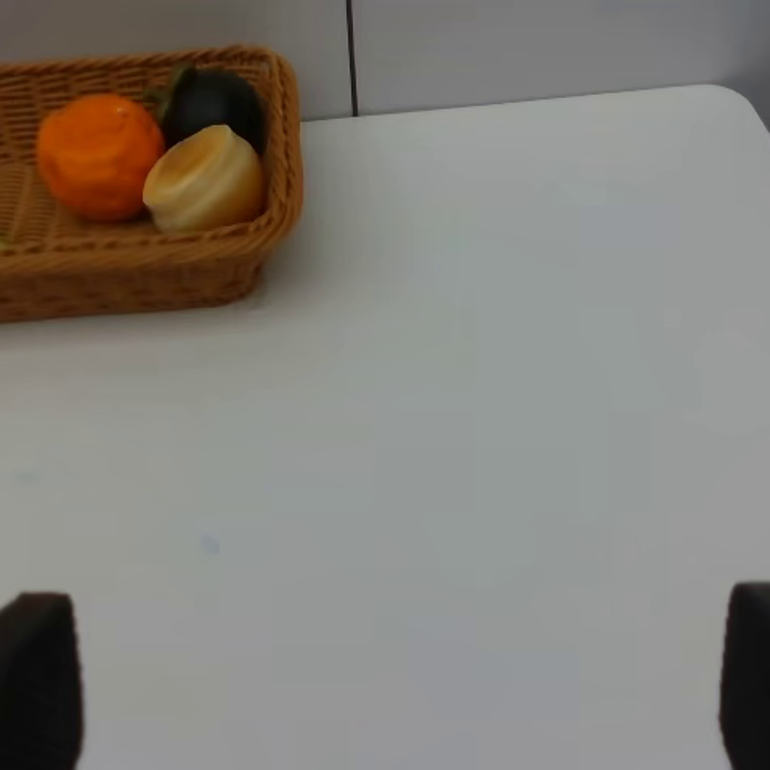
the tan basket @ (69, 273) L/R: left
